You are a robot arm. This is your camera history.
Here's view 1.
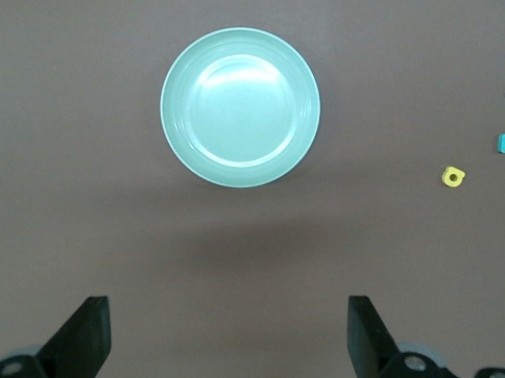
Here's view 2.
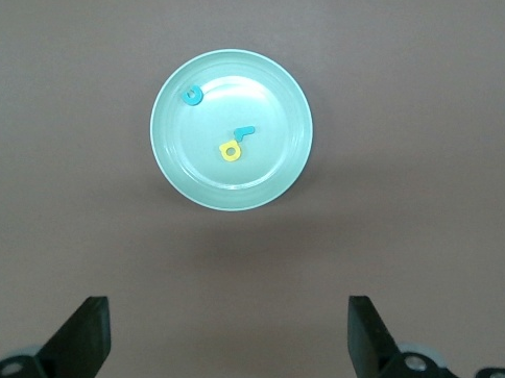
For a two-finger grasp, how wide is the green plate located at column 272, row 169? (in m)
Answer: Approximately 0.198 m
